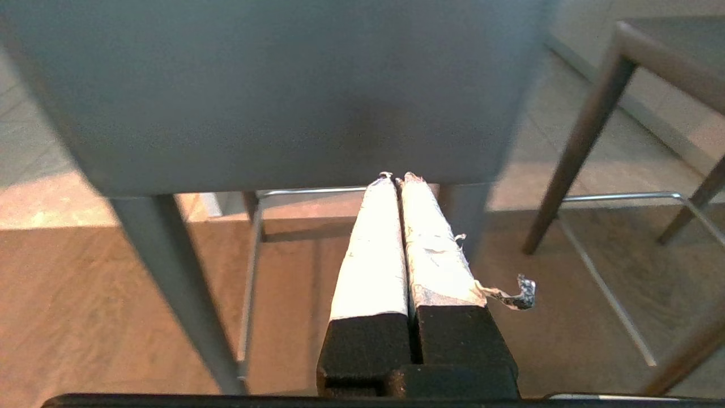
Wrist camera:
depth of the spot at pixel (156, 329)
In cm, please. 79.7
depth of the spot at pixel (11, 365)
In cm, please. 74.8
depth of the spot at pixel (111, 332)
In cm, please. 79.4
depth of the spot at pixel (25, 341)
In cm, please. 78.3
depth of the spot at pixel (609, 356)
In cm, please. 76.4
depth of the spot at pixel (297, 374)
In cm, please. 73.7
